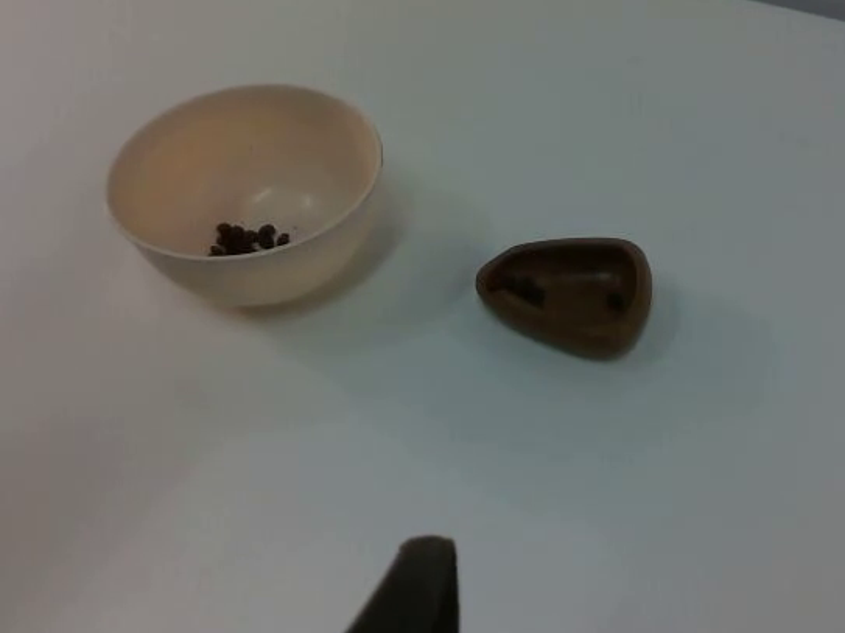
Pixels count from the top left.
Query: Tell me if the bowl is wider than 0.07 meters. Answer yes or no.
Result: Yes.
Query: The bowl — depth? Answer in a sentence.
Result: From the lens, the bowl is about 0.574 meters away.
